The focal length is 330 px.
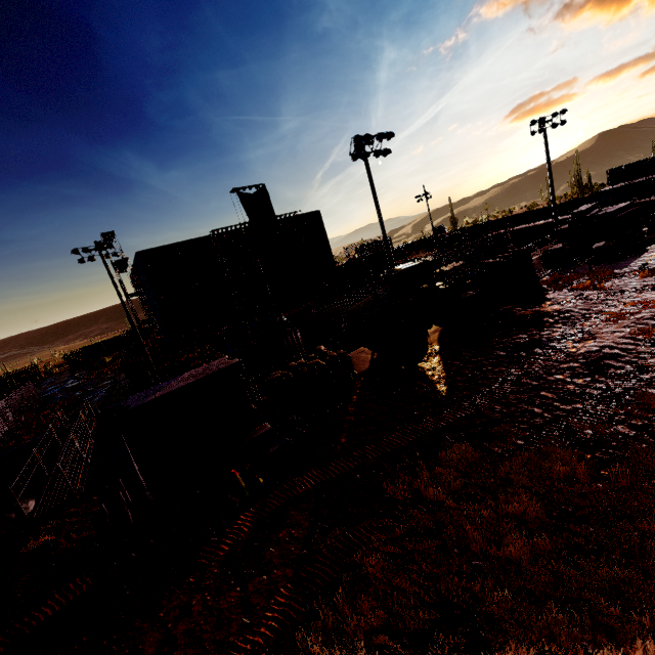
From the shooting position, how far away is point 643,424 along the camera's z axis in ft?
25.7

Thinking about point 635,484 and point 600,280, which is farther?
point 600,280

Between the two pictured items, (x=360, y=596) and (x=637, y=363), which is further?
(x=637, y=363)

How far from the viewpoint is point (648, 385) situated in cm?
909

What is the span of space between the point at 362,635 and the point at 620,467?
6.16 m

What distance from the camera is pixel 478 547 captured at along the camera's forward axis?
5.99 meters

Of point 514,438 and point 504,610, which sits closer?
point 504,610

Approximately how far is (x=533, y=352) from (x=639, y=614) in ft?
31.0

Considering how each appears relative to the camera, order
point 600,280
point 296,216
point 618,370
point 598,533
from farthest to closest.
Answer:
point 296,216
point 600,280
point 618,370
point 598,533

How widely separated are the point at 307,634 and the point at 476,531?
3502mm

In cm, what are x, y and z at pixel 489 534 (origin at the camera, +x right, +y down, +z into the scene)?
(310, 396, 625)

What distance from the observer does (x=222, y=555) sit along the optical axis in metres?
7.81

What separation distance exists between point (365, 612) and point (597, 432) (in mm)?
6729

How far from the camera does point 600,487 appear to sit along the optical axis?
21.4 ft

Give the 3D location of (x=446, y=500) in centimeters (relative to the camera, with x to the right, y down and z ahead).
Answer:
(265, 385, 727)

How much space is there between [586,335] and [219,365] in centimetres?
1454

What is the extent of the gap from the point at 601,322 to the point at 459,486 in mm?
10865

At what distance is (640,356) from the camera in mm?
10469

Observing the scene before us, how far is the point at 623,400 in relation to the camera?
28.6 ft

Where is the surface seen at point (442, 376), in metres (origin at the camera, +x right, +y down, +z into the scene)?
(4.64, 1.96, 13.19)

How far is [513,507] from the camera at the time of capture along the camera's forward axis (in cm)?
656

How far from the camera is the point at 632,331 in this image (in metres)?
12.0

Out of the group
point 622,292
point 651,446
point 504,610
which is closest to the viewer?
point 504,610
